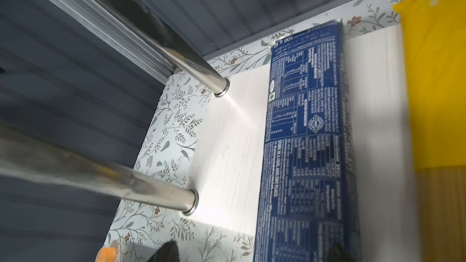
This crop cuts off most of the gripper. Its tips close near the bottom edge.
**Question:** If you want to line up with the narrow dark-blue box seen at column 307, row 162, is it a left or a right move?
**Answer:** Right.

